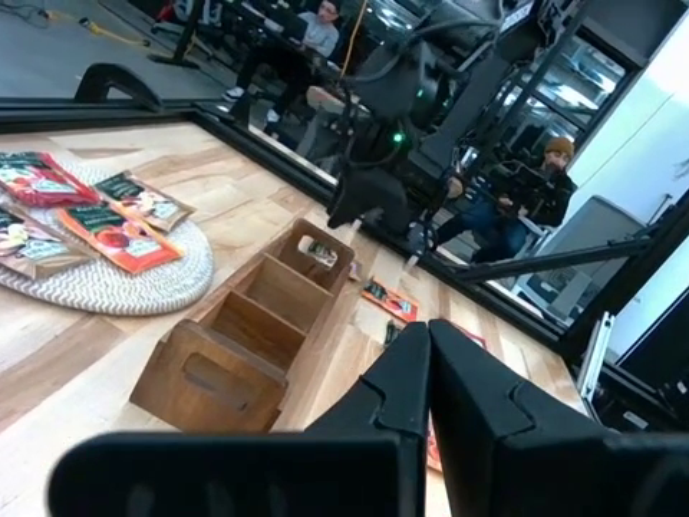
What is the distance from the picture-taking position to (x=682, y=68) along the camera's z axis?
318.3 cm

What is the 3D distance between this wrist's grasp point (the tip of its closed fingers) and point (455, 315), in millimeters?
579

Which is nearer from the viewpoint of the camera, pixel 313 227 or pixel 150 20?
pixel 313 227

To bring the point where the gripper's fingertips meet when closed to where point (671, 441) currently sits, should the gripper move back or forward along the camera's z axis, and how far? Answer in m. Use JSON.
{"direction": "back", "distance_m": 0.075}

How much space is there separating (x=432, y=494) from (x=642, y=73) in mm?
3961

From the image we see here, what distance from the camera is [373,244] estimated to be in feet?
2.397

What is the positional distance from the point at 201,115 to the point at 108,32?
11.770 feet

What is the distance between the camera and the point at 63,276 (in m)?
0.326

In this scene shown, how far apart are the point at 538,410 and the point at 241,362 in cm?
21.5

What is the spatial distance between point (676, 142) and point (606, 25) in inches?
41.23

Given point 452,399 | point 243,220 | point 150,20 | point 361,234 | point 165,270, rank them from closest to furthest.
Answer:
point 452,399 → point 165,270 → point 243,220 → point 361,234 → point 150,20

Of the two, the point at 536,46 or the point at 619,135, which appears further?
the point at 619,135

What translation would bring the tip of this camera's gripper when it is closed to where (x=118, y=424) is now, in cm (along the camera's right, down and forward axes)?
(-14.4, 7.1, 15.7)

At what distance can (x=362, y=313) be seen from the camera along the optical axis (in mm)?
517

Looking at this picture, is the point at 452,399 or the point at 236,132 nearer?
the point at 452,399

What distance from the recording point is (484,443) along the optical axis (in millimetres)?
62

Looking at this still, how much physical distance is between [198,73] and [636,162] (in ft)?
11.608

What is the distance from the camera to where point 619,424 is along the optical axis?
763 mm

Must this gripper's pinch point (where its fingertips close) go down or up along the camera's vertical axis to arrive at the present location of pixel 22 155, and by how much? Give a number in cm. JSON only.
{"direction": "up", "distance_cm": 10.5}

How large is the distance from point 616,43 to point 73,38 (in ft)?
12.699

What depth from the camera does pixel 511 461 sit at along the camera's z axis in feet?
0.172

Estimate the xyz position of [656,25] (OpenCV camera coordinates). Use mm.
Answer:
(2345, -1756, 3270)

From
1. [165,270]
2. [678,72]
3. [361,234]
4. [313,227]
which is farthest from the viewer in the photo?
[678,72]

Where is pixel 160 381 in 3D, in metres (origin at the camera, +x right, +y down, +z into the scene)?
(-0.103, 0.070, 0.272)

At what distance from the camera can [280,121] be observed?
327.1cm

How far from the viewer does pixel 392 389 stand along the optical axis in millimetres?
71

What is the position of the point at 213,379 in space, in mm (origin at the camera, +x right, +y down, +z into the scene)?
(-72, 68, 265)
